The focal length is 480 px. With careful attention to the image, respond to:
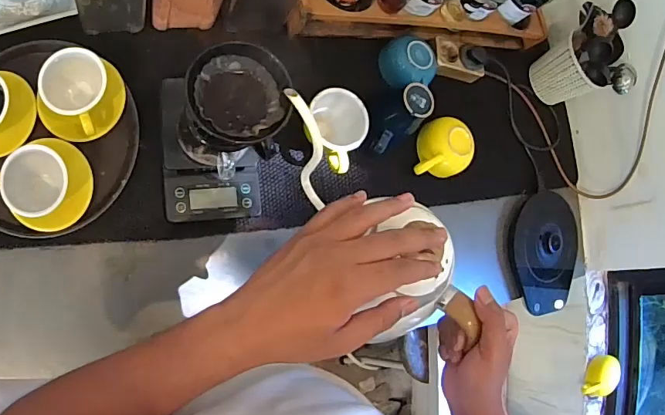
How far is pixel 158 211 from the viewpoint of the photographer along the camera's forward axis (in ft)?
1.929

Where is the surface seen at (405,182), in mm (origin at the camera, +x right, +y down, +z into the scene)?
(115, -38, 742)

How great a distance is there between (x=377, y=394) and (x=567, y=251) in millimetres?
978

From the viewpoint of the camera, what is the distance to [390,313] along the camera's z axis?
0.330m

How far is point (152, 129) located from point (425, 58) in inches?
17.01

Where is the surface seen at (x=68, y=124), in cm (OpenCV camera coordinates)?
(-33.9, -10.6, 54.0)

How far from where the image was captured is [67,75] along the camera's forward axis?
55.0 cm

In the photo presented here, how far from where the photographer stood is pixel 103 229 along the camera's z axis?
0.566 metres

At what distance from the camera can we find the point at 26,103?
20.44 inches

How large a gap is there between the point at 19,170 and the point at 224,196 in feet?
1.011

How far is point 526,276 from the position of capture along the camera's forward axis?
0.816 m

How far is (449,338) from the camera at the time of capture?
0.417m

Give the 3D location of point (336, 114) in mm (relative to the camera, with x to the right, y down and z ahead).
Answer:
(7, -134, 681)

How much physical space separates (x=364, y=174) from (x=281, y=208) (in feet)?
0.458

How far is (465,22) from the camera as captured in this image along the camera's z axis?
0.742 m

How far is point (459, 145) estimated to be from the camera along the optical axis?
72.7 cm
